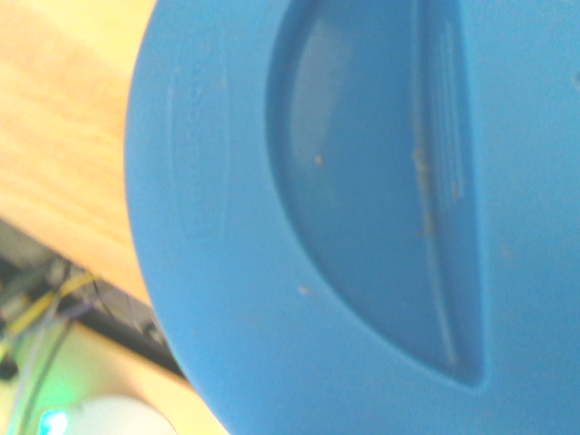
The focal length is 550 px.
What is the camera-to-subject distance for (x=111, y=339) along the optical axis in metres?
0.509

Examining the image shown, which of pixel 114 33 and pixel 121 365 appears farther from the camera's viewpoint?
pixel 121 365

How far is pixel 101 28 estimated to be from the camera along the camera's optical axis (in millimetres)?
379

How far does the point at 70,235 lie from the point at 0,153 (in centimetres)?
7.7

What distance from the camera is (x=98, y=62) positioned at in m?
0.387

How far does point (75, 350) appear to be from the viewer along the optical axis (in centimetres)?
51.2

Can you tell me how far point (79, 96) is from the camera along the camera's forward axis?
39.4 cm

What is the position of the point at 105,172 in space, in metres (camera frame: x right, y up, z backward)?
(-0.137, 0.030, -0.407)

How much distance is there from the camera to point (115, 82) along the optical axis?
390 mm

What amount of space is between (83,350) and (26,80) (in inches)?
9.90

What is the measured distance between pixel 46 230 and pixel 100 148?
0.078 m

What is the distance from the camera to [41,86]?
39.2 cm

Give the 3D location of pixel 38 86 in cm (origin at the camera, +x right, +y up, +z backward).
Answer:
(-17.8, 8.9, -39.2)

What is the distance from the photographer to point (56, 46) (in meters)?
0.384

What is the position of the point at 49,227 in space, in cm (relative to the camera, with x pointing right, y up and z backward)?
(-18.2, -1.1, -41.8)

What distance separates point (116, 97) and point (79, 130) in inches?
1.47

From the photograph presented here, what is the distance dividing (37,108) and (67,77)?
0.032m

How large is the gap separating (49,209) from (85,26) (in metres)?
0.136

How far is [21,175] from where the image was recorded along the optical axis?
41.0 centimetres
